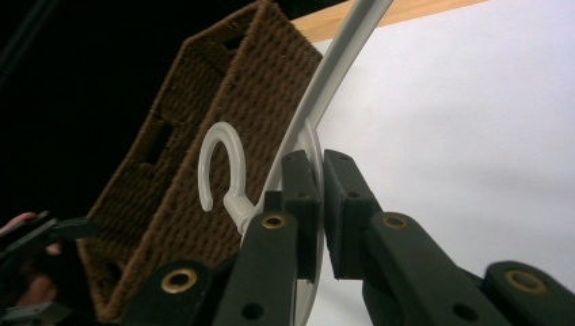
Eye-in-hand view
- Is pixel [361, 247] less than 19cm away from where the picture was taken?
1: Yes
2: No
- 1
- Would you say pixel [574, 158] or pixel [15, 266] is farther from the camera?
1: pixel [15, 266]
2: pixel [574, 158]
- 1
- in the picture how much farther away pixel [141, 209] is than pixel [574, 127]
1: 56cm
2: 18cm
3: 31cm
4: 101cm
- 3
- What's the z-distance of pixel [495, 113] from the camera?
1: 17cm
2: 12cm
3: 23cm
- 3
- Please compute the straight-line distance between pixel [433, 231] and pixel [141, 209].
1: 30cm
2: 70cm
3: 20cm
4: 46cm
- 4
- Report the depth value at pixel [433, 231].
1: 135cm
2: 74cm
3: 23cm
4: 41cm
- 3
